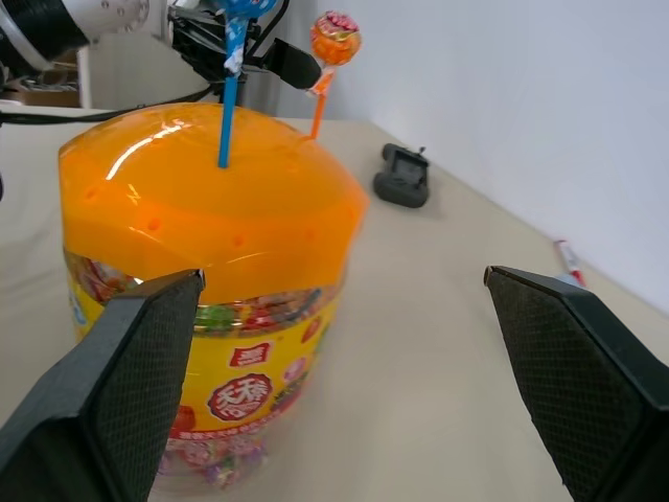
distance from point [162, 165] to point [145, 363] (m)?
0.104
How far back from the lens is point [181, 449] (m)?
0.198
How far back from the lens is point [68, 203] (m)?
0.153
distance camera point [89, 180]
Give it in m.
0.152
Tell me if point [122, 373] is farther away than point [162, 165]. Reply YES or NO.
NO
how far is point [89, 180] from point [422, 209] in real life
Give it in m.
0.544
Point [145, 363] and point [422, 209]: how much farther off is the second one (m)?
0.570
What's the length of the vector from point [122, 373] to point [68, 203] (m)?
0.118
